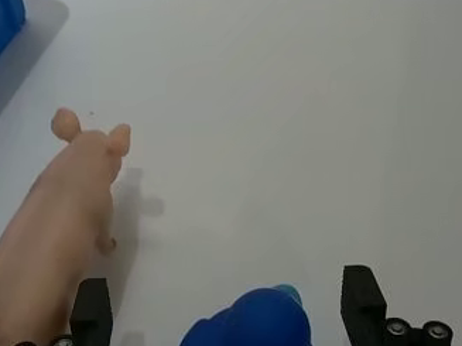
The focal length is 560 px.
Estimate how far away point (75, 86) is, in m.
0.272
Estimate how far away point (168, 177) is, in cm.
23.9
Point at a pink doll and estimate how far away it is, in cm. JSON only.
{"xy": [51, 240], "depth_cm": 16.6}
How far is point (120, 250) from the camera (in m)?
0.218
